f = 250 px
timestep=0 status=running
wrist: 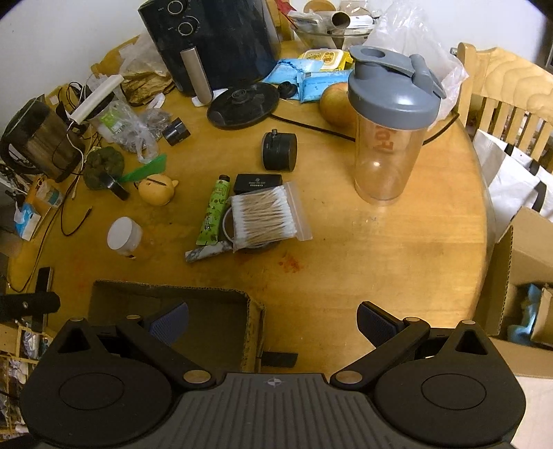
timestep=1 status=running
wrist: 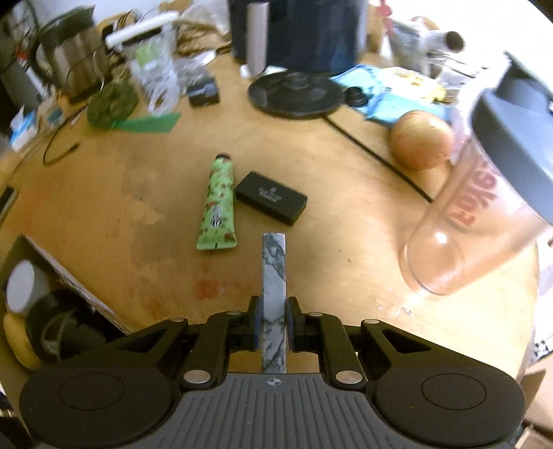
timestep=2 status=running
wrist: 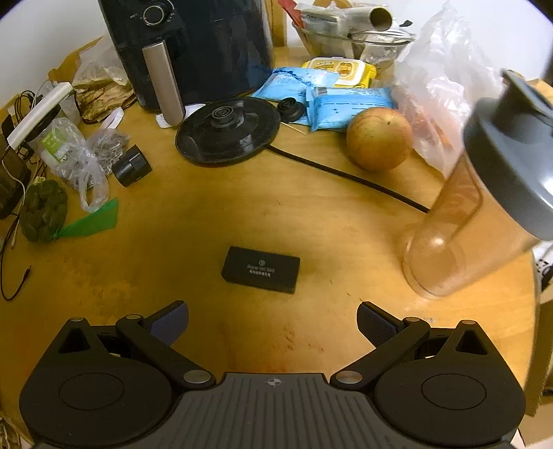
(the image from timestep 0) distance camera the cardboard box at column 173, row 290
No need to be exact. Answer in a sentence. From where the picture was taken, the cardboard box at column 173, row 290 is about 28 cm away.
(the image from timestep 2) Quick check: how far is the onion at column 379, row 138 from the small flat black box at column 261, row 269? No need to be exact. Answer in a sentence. The small flat black box at column 261, row 269 lies at a distance from the onion at column 379, row 138 of about 18 cm.
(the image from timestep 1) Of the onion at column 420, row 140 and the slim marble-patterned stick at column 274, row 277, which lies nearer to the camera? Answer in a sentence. Of the onion at column 420, row 140 and the slim marble-patterned stick at column 274, row 277, the shallower in depth is the slim marble-patterned stick.
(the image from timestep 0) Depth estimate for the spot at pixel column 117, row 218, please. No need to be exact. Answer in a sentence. The distance from the camera to the spot at pixel column 117, row 218 is 44 cm.
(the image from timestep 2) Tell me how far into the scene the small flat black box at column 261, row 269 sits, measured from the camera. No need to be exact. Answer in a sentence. Measured from the camera, the small flat black box at column 261, row 269 is 23 cm away.
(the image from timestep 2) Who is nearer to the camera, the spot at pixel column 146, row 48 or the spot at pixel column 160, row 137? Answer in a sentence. In the comparison between the spot at pixel column 146, row 48 and the spot at pixel column 160, row 137, the closer to the camera is the spot at pixel column 146, row 48.
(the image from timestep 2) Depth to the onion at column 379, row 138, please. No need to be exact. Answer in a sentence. The z-distance from the camera to the onion at column 379, row 138 is 24 cm.
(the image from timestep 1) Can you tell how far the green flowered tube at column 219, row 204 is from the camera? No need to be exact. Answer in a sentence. The distance from the camera to the green flowered tube at column 219, row 204 is 25 cm.
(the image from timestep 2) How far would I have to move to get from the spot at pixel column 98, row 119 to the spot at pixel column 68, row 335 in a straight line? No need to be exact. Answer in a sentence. As the crow flies, the spot at pixel column 98, row 119 to the spot at pixel column 68, row 335 is 58 cm.
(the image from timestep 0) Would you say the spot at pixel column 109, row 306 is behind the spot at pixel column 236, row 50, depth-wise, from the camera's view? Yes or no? No.
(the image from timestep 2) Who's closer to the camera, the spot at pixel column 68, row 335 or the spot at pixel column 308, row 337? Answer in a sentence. Measured from the camera, the closer of the spot at pixel column 68, row 335 and the spot at pixel column 308, row 337 is the spot at pixel column 68, row 335.
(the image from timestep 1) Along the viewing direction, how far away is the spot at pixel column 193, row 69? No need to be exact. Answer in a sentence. The estimated depth of the spot at pixel column 193, row 69 from the camera is 39 cm.
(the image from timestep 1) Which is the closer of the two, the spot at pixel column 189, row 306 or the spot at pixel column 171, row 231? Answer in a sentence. Between the spot at pixel column 171, row 231 and the spot at pixel column 189, row 306, the nearer to the camera turns out to be the spot at pixel column 189, row 306.
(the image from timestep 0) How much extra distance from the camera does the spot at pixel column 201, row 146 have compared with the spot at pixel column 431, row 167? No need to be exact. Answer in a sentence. The extra depth of the spot at pixel column 201, row 146 over the spot at pixel column 431, row 167 is 12 cm.
